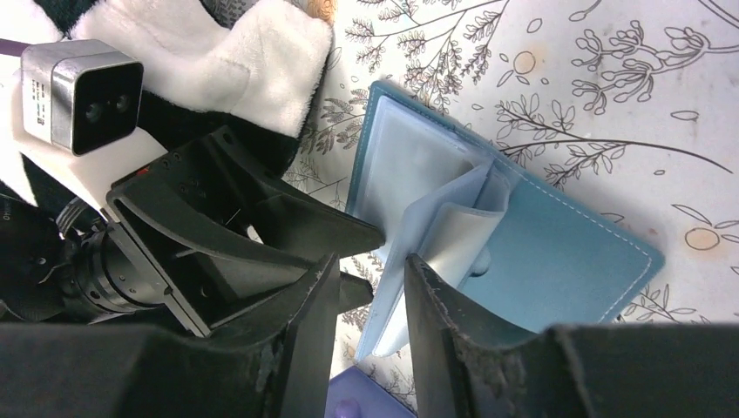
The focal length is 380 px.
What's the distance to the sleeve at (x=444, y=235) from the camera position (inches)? 6.1 in
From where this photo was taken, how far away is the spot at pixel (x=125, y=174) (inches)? 7.1 in
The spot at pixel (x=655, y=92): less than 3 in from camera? nope
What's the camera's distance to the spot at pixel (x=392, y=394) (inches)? 11.3 in
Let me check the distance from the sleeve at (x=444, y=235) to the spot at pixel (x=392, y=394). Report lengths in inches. 7.3 in
